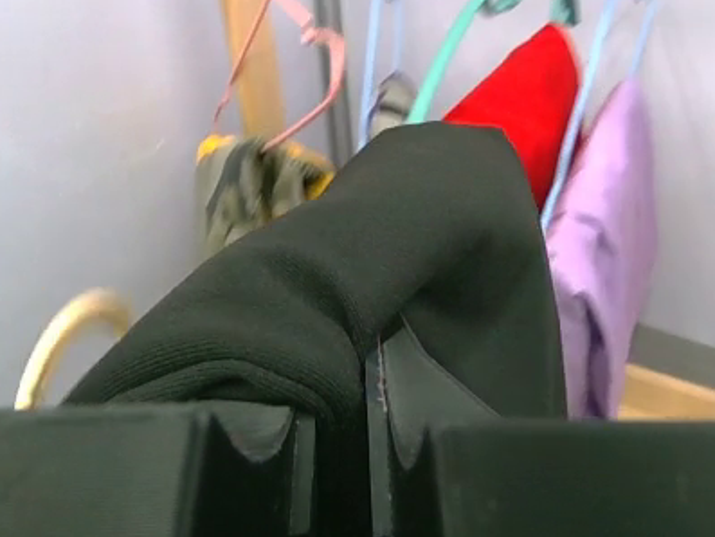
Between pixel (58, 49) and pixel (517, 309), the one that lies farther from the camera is pixel (58, 49).
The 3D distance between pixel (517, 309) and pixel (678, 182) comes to 27 inches.
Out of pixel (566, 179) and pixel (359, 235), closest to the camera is pixel (359, 235).
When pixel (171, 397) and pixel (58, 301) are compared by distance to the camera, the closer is pixel (171, 397).
